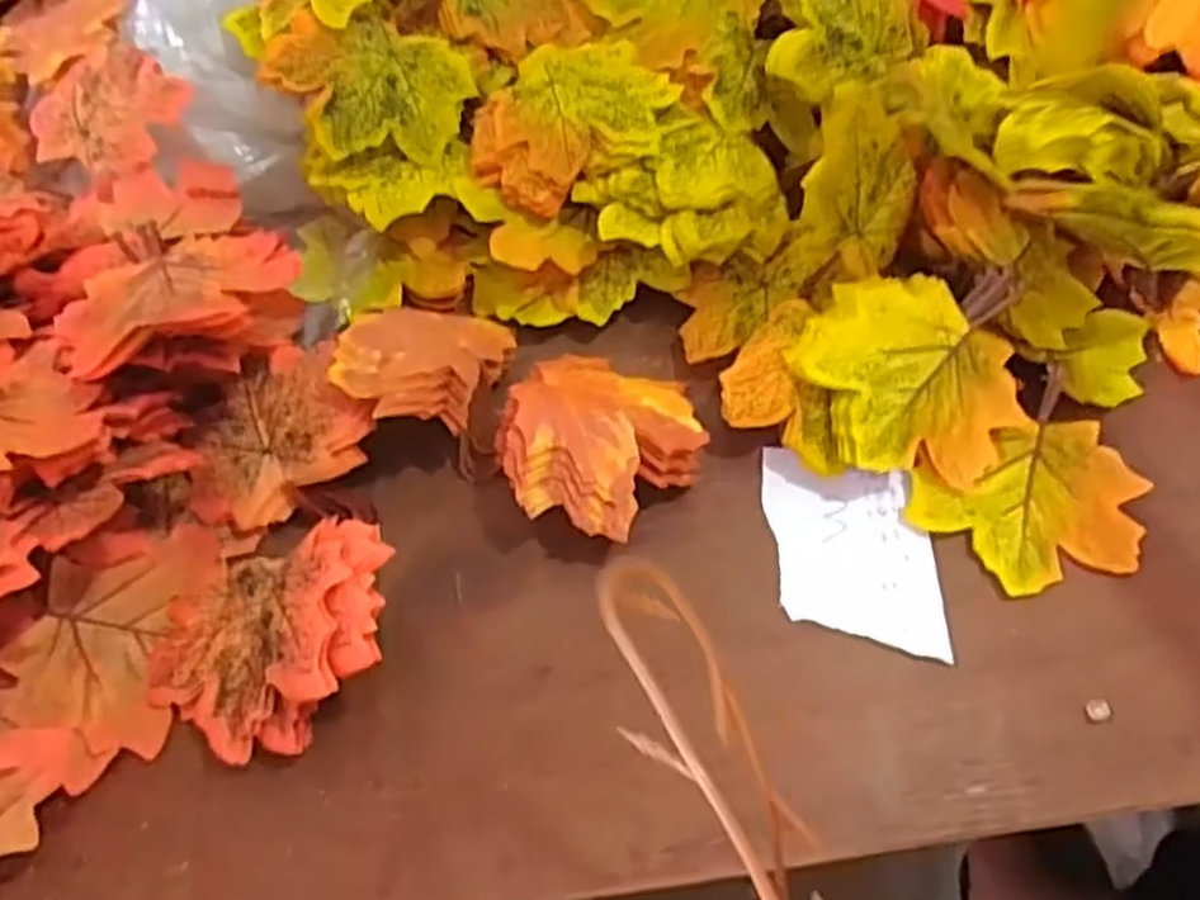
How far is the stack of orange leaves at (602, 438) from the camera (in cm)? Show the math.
Opposite edges: (500, 416), (695, 476)
Real span ≈ 8.8 cm
Span in the image = √((695 - 500)² + (476 - 416)²) = 204 px
Focal length ≈ 930 px
Depth = focal length × real span / span in the image = 930 × 8.8 / 204 = 40.1 cm
